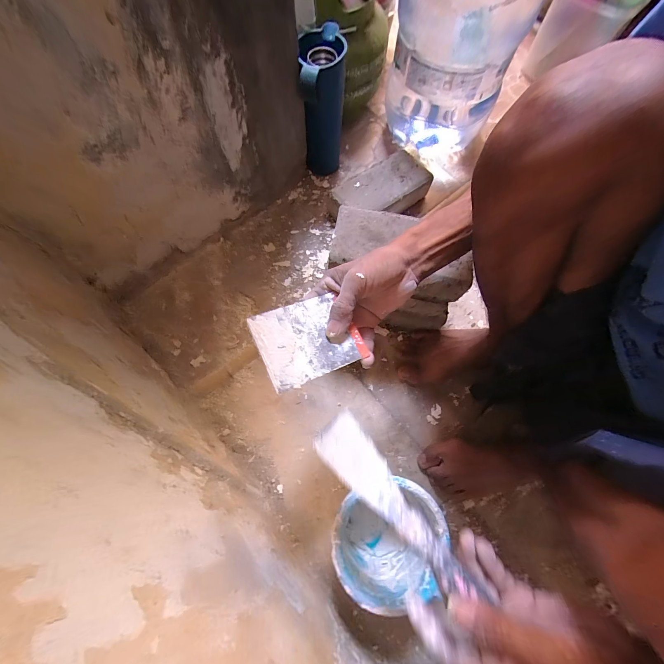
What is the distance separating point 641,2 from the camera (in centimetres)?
64.7

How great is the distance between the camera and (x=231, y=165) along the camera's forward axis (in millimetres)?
541

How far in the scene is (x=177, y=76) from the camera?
38.9 centimetres

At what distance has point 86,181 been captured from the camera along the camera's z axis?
1.328 ft

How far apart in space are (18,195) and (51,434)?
0.33 m

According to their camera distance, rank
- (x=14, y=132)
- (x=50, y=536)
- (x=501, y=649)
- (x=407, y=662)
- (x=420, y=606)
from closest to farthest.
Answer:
(x=50, y=536) → (x=501, y=649) → (x=420, y=606) → (x=14, y=132) → (x=407, y=662)

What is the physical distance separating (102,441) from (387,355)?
1.434ft

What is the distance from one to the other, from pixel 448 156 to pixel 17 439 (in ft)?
2.90

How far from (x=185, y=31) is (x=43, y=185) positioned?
0.855ft

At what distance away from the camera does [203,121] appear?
450 mm

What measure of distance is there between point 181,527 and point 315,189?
67.2 cm

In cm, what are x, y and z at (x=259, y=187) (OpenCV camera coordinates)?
(-15.2, -30.2, 62.2)

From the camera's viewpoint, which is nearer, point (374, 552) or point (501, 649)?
point (501, 649)

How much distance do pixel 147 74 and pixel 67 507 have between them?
46.8 centimetres

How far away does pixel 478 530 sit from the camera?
47.9cm

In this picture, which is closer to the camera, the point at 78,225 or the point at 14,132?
the point at 14,132

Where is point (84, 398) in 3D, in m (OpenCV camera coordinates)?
(-0.238, 0.064, 0.285)

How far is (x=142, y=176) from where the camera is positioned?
0.45m

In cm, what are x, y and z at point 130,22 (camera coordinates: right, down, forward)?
(-22.0, -33.8, 32.4)

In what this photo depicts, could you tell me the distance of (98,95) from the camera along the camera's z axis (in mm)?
349

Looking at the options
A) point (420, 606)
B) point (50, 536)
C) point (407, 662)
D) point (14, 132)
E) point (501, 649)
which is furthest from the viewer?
point (407, 662)

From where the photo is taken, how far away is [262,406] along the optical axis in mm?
537

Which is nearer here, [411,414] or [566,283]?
[566,283]
